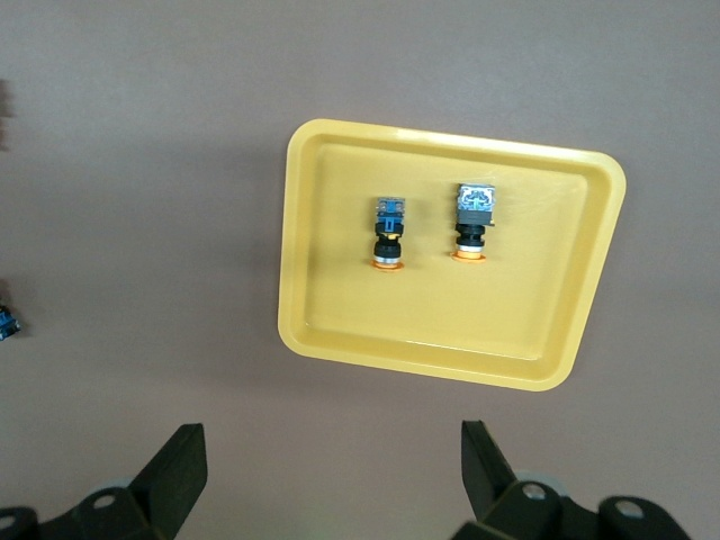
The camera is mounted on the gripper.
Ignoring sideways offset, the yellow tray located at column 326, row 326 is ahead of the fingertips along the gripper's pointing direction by 36 cm.
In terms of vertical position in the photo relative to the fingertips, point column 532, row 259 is further up.
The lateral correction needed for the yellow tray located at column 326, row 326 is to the left.
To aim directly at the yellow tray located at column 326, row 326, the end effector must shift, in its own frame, down.
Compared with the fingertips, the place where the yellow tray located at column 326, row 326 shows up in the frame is higher.
